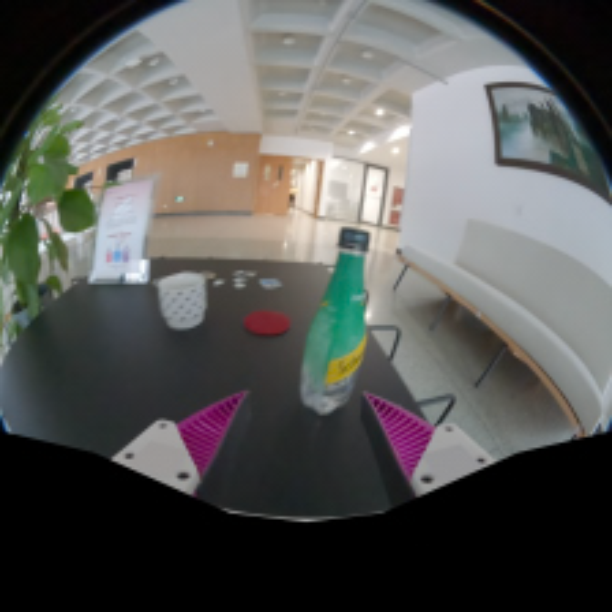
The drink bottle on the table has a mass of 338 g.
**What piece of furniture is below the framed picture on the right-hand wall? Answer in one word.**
Bench

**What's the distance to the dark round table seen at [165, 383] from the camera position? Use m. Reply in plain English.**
Its depth is about 0.271 m.

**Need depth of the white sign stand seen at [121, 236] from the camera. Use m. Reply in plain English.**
The camera is 0.525 m from the white sign stand seen at [121, 236].

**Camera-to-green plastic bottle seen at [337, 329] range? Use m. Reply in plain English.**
Looks like 0.226 m.

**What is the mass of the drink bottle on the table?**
The drink bottle has a mass of 338 g.

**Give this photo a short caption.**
Tabletop in a bright lobby

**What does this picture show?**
A gripper reaches over a dark table holding a bottle, a patterned white cup and a red disc, with a cushioned bench and a wide indoor hall beyond.

